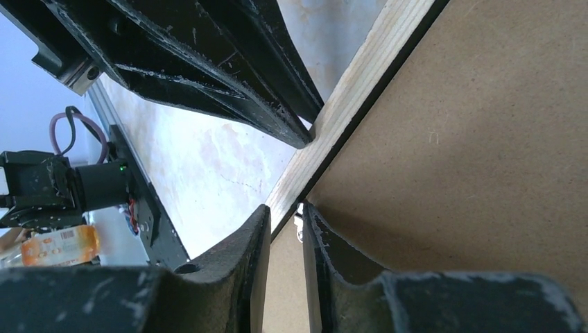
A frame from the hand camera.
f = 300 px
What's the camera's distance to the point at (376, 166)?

119mm

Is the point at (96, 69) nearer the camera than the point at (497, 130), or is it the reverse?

the point at (497, 130)

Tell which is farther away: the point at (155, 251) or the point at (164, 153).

the point at (155, 251)

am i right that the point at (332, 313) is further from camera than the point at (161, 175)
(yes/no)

no

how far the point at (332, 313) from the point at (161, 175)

338mm

